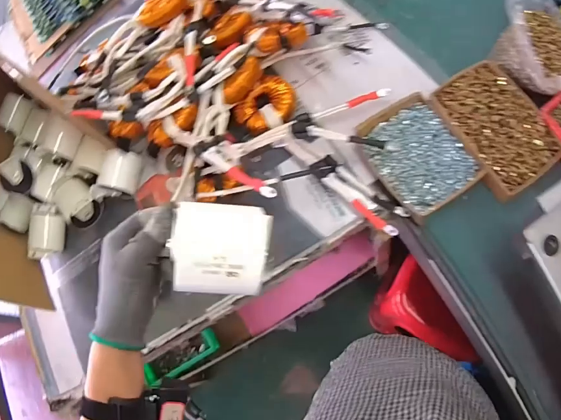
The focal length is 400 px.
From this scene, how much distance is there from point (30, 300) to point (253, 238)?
0.57 metres

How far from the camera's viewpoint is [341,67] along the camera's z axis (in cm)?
69.0

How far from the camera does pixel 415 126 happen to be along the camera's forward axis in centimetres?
61.8

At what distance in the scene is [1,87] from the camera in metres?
0.69

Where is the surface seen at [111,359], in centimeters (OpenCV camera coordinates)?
(-15.0, 13.5, 31.8)

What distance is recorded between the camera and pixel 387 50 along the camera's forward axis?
68.3 cm

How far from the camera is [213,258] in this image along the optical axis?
0.31 m

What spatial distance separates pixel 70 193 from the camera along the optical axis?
0.71 meters

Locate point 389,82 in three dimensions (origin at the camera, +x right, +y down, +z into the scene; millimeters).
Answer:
(189, -219, 648)

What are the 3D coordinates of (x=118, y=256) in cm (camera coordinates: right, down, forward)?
(-14.4, 4.2, 33.5)

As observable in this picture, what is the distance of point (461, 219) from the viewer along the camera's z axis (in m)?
0.57

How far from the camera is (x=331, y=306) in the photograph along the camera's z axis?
126.8 cm

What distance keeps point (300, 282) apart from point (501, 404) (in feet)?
1.91

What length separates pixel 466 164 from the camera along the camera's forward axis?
1.847ft
